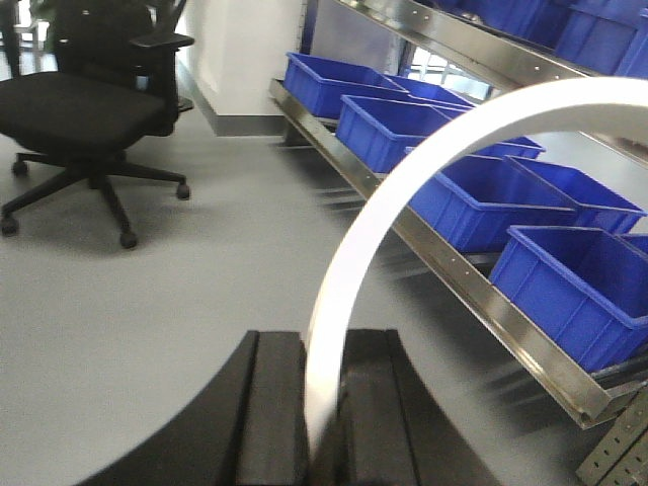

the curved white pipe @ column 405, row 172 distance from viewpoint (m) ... 0.11
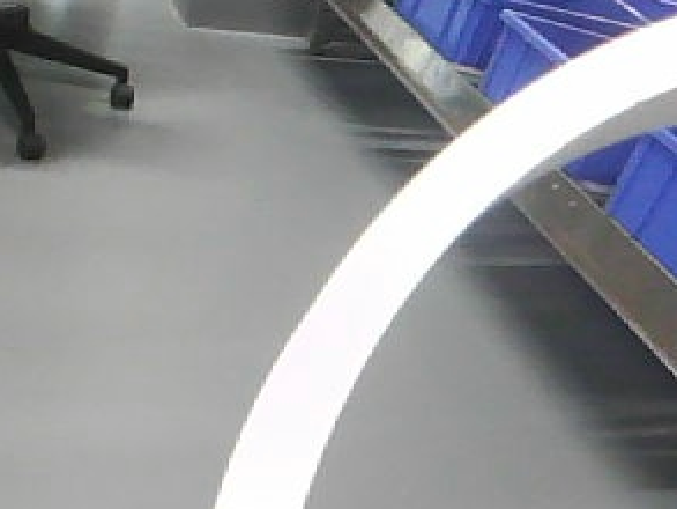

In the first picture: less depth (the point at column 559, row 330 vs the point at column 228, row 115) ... point at column 559, row 330
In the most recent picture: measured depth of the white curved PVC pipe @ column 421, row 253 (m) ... 0.11
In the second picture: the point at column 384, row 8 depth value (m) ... 2.56
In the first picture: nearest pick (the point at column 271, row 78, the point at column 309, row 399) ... point at column 309, row 399
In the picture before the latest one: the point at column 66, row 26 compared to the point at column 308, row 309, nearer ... point at column 308, row 309
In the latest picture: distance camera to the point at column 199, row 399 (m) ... 1.75
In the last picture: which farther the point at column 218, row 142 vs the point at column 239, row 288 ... point at column 218, row 142
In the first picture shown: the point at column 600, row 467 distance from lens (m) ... 1.26
